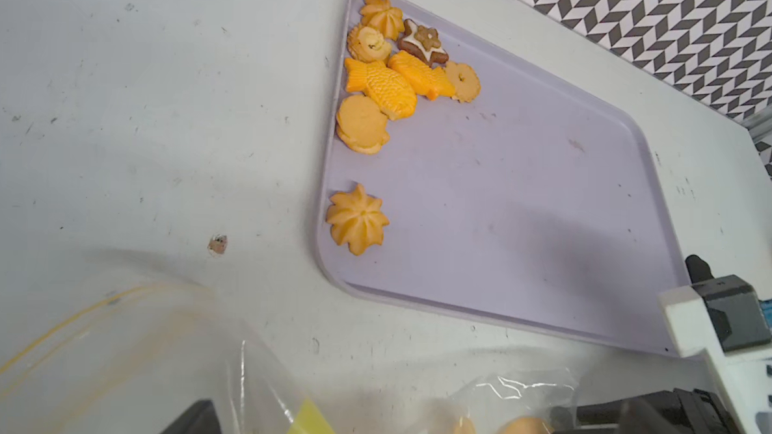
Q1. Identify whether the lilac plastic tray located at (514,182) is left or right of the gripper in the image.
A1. right

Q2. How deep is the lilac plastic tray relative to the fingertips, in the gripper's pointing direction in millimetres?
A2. about 292 millimetres

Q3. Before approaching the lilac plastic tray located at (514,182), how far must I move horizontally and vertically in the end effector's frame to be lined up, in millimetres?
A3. 113 millimetres right; 109 millimetres down

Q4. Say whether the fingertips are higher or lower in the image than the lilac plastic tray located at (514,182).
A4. lower

